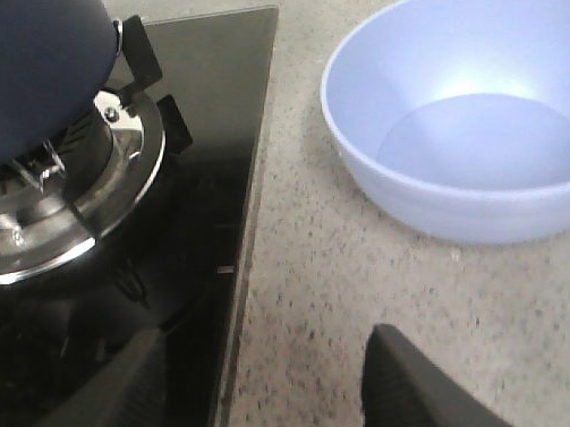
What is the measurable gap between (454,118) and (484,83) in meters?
0.026

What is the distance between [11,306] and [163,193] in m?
0.106

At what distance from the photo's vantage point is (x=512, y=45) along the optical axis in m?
0.304

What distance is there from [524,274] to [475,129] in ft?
0.299

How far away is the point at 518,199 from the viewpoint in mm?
203

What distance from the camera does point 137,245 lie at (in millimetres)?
320

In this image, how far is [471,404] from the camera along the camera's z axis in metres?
0.084

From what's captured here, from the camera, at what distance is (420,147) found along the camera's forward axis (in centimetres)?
31.5

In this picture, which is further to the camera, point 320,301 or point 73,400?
point 320,301

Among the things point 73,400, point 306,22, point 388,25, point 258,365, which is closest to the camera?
point 73,400

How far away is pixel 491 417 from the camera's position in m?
0.080

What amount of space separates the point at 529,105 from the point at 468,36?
51 millimetres

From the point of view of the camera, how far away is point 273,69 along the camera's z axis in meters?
0.411

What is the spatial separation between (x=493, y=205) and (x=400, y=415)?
5.33 inches

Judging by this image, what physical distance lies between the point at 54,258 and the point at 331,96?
18.1cm

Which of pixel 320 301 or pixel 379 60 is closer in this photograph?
pixel 320 301

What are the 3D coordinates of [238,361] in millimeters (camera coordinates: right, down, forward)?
(-22, 71, 264)

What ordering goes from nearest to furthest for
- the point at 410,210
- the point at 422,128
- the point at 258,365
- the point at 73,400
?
1. the point at 73,400
2. the point at 410,210
3. the point at 258,365
4. the point at 422,128

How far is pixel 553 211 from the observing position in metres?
0.211

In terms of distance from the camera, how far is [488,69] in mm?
317

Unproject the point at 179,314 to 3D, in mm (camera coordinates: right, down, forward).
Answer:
(-54, 52, 283)

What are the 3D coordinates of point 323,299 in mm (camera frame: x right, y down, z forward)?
(19, 43, 277)

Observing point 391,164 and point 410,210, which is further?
point 391,164
